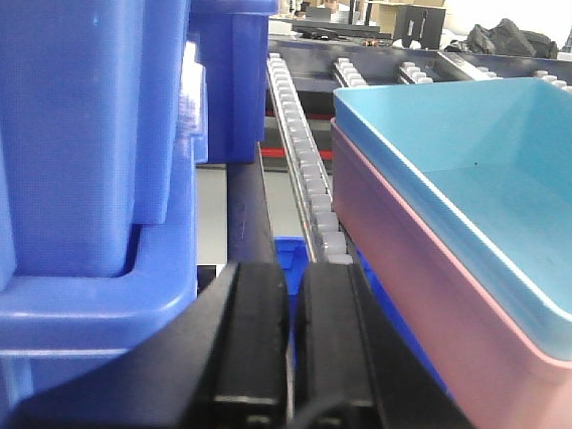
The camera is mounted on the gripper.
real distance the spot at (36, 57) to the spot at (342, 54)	81.5cm
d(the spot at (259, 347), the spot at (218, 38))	43.5cm
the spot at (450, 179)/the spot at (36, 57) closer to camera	the spot at (36, 57)
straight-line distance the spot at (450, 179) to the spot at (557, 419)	30.5cm
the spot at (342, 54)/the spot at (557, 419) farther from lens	the spot at (342, 54)
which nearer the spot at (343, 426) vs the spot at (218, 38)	the spot at (343, 426)
